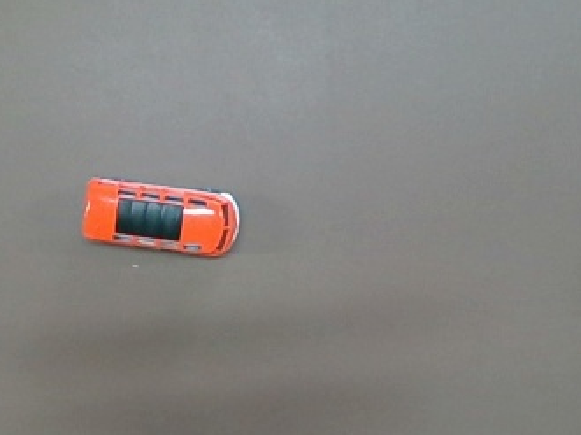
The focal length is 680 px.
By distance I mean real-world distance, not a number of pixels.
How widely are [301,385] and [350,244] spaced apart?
0.424 feet

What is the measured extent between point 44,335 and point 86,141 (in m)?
0.17

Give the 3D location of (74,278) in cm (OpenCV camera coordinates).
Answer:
(-18.5, 5.1, 56.5)

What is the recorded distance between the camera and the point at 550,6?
1.904 ft

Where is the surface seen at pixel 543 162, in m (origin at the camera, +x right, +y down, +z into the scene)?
(0.206, -0.044, 0.590)

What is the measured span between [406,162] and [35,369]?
1.190 feet

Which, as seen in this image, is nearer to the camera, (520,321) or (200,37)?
(200,37)

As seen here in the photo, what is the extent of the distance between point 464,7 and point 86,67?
0.31 m

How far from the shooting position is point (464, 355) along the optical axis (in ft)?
1.96

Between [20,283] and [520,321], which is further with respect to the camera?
[520,321]

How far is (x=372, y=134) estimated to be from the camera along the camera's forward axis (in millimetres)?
577

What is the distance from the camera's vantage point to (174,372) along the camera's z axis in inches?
22.75

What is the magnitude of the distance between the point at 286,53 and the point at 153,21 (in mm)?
110

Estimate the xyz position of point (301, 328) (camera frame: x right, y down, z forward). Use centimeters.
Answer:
(0.8, 9.6, 58.4)

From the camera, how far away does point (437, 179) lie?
1.916 ft

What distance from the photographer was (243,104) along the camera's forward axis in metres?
0.57

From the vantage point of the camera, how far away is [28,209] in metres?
0.56

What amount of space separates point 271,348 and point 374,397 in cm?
10.1

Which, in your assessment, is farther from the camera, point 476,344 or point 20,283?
point 476,344

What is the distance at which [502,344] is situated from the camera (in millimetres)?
600

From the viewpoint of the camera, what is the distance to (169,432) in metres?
0.58
